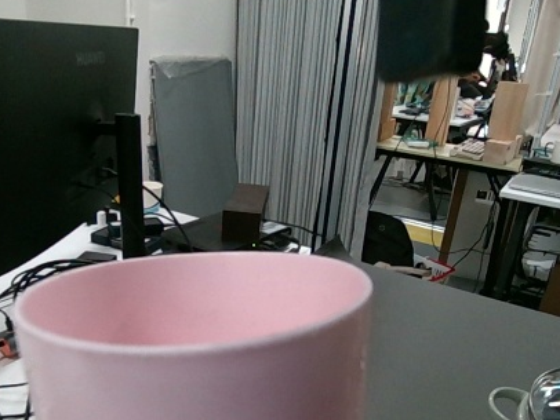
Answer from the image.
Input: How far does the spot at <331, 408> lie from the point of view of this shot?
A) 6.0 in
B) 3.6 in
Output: B
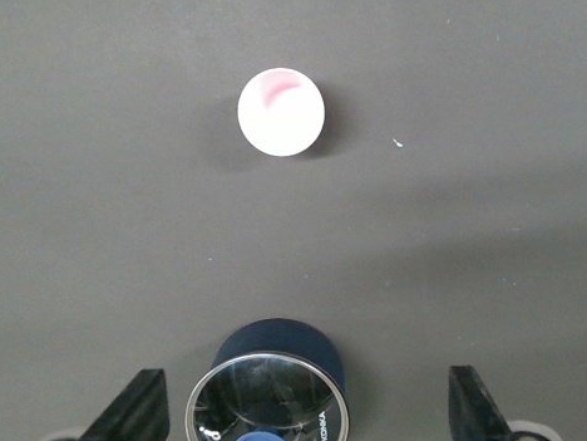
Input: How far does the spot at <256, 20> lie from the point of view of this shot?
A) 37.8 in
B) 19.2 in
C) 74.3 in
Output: B
